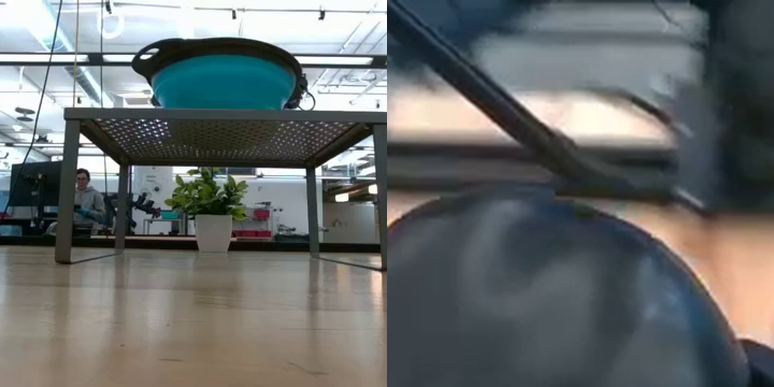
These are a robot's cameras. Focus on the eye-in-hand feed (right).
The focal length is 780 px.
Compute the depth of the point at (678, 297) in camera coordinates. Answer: Around 9.0 cm.
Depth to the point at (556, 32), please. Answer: Around 274.1 cm.
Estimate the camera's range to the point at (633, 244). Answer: Around 9.4 cm.
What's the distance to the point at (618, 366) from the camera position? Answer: Around 8.0 cm.
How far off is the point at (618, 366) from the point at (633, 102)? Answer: Around 74.6 cm.
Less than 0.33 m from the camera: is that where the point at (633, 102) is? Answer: No.
